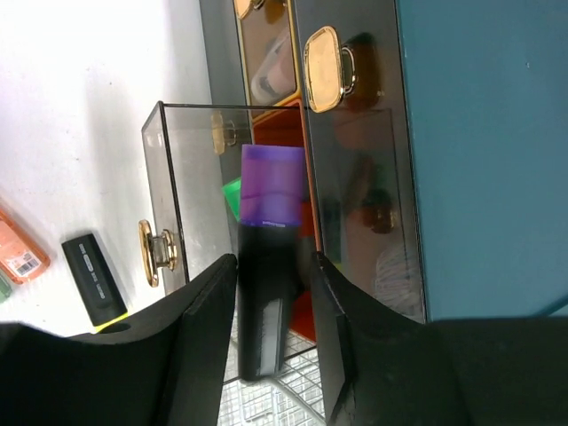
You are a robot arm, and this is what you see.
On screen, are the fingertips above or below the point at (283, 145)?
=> below
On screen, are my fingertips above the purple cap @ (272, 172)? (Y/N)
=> N
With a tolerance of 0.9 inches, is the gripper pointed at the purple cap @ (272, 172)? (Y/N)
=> N
